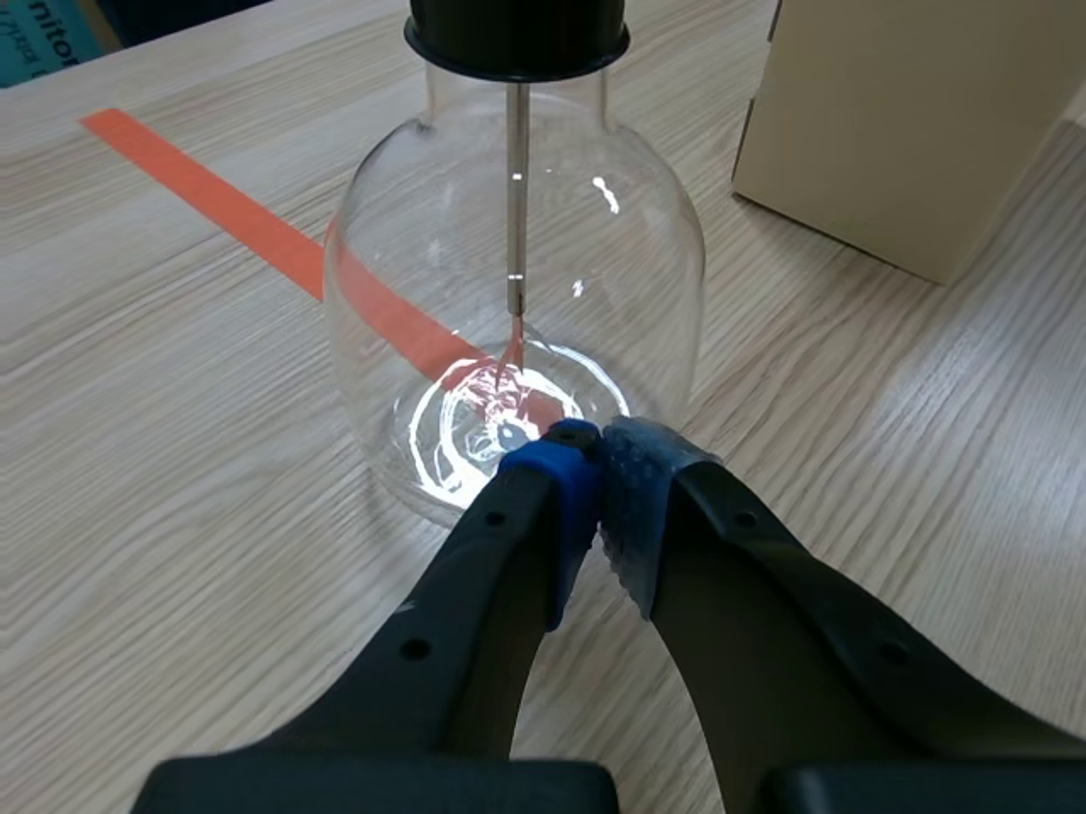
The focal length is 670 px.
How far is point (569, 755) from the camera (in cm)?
15.0
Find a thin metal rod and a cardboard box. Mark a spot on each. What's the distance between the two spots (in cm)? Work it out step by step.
Thin metal rod: at (518, 92), depth ≈ 11.1 cm
Cardboard box: at (900, 119), depth ≈ 22.6 cm
Difference across the image ≈ 13.5 cm
Depth difference = 22.6 - 11.1 = 11.5 cm
Total distance = √(difference across the image² + depth difference²) = √(13.5² + 11.5²) = 17.7 cm
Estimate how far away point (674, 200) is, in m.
0.14
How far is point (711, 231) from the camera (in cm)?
27.2
